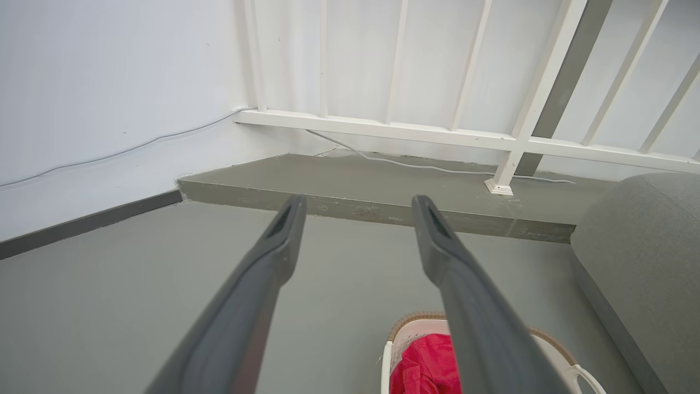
the surface at [153, 63] depth (cm): 61.9
the white wall at [110, 99] depth (cm): 60.4
the surface at [343, 143] depth (cm): 101.7
